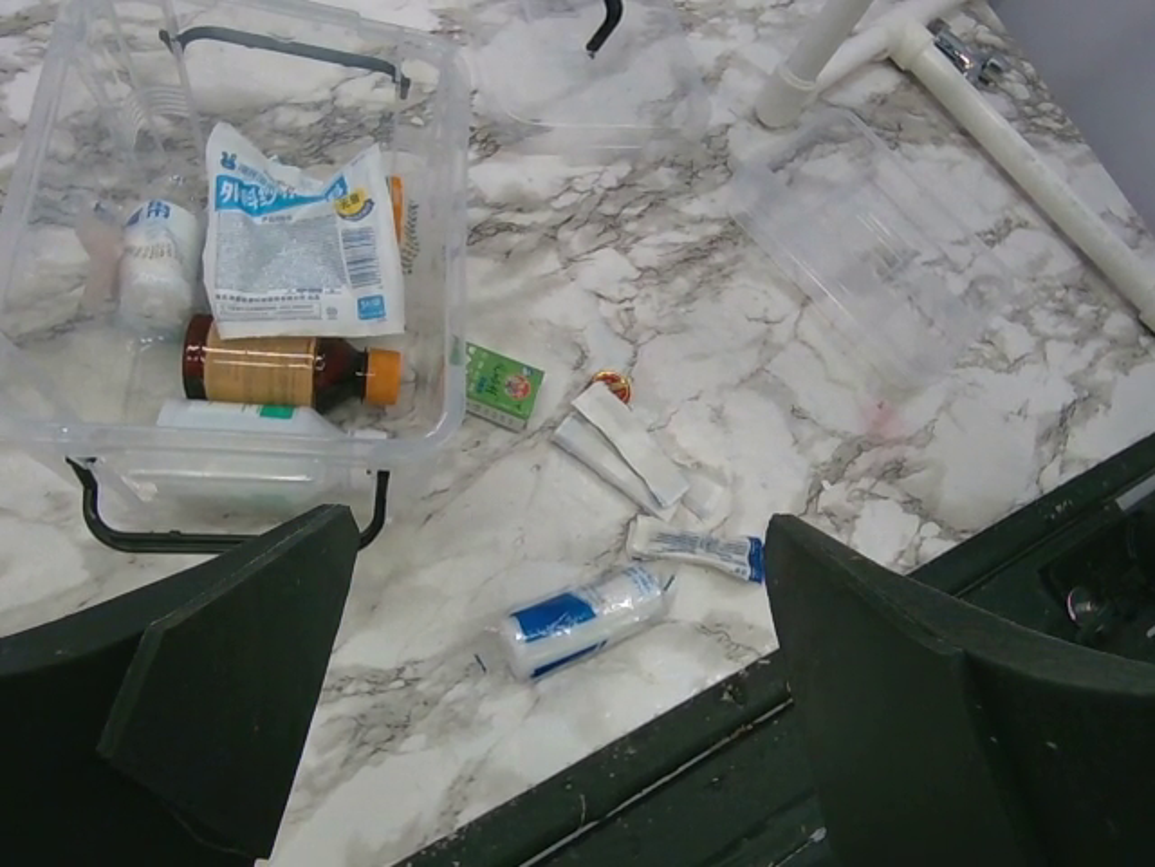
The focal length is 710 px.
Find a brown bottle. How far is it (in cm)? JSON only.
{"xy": [271, 372], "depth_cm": 33.7}
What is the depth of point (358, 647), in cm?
34.4
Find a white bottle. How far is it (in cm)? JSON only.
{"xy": [152, 261], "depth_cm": 31.7}
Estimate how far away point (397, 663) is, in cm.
34.7
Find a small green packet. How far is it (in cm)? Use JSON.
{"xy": [504, 387], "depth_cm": 39.3}
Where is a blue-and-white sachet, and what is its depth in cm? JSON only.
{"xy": [298, 226], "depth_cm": 34.6}
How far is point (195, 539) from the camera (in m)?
0.33
